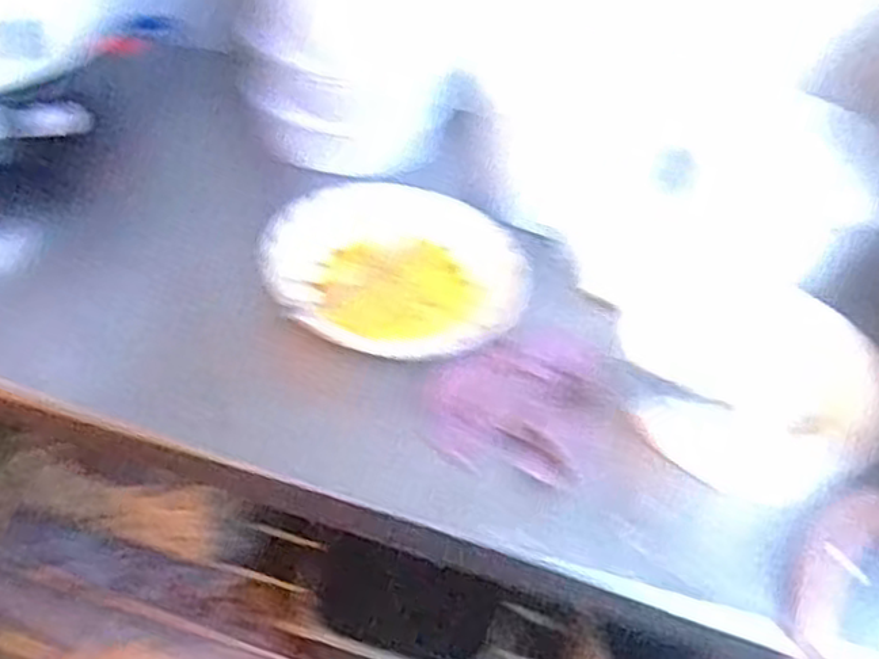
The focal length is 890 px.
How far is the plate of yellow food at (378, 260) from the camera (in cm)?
86.8
